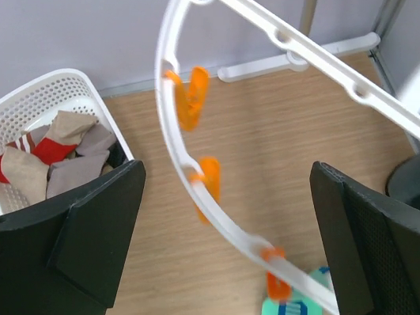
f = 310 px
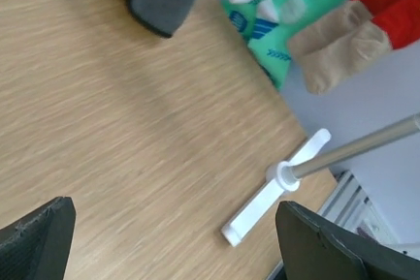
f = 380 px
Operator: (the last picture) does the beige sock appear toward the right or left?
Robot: right
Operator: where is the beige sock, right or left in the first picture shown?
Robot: left
